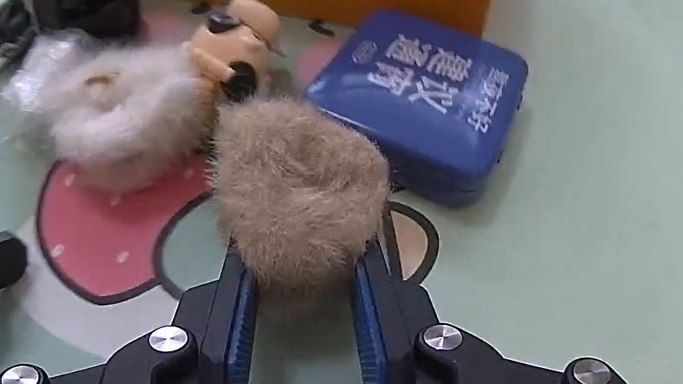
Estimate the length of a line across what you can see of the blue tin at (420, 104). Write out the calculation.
Physical size ≈ 6.4 cm
Endpoints: (326, 65), (506, 141)
Apparent size = √((506 - 326)² + (141 - 65)²) = 195 px
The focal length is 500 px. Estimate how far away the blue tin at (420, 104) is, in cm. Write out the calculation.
Distance = focal length · physical size / apparent size = 500 · 6.4 / 195 = 16.4 cm
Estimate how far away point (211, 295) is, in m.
0.093
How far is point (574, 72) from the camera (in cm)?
19.2
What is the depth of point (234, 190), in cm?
11.5
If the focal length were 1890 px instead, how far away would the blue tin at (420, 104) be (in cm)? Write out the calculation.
Distance = focal length · physical size / apparent size = 1890 · 6.4 / 195 = 62.0 cm
